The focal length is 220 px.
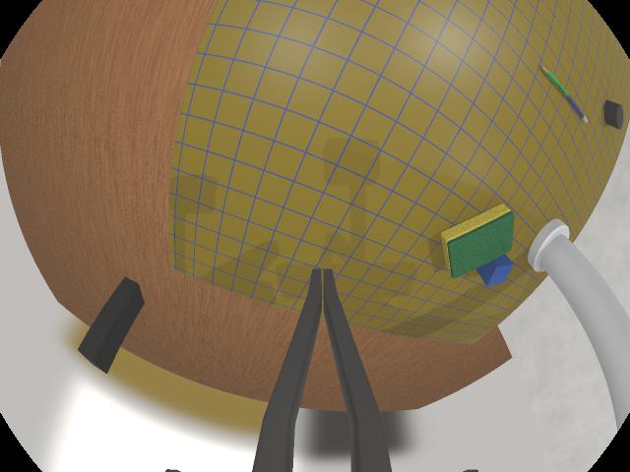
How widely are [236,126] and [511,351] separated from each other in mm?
811

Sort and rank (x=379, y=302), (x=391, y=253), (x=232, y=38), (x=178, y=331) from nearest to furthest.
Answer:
(x=232, y=38) → (x=391, y=253) → (x=379, y=302) → (x=178, y=331)

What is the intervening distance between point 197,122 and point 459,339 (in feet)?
1.77

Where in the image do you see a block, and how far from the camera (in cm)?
(495,270), 20.5 cm

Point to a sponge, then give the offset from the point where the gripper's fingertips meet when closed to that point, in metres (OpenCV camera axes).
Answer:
[477, 240], offset (0.165, -0.024, 0.049)

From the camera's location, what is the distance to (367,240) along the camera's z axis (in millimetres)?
225

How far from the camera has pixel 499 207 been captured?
18.7 cm

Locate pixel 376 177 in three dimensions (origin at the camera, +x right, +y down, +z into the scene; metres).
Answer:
(0.054, -0.051, 0.187)

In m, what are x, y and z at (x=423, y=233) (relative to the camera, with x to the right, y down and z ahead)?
(0.115, -0.003, 0.218)

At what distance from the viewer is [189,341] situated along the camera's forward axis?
2.06 m

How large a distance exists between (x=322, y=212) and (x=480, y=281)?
256 millimetres

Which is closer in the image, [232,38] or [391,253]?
[232,38]

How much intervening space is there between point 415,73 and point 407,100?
26 millimetres

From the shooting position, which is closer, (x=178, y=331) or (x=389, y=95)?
(x=389, y=95)

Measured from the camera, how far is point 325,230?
0.22 meters

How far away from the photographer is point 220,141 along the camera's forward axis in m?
0.17

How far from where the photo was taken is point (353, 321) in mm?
306

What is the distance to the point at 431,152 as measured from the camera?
170 mm

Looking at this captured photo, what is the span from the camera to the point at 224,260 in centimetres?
24.7
